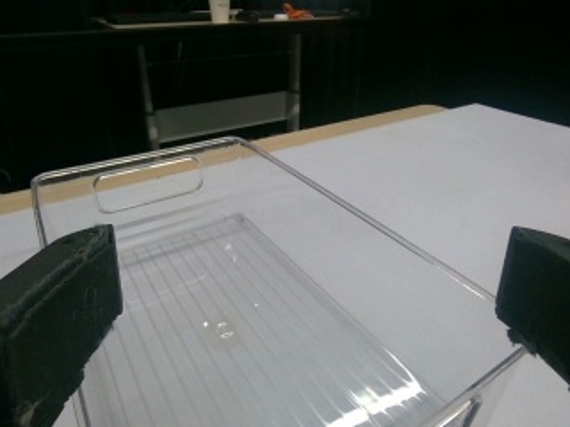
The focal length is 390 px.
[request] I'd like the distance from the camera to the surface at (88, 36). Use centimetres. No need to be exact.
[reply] 100 cm
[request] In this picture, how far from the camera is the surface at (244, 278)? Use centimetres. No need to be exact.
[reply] 29 cm
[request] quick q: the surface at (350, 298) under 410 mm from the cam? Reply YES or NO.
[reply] YES
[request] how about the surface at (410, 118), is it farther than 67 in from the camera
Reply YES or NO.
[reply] NO
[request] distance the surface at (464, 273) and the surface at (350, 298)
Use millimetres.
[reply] 100 mm
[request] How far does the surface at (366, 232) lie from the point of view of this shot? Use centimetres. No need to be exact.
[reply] 23 cm
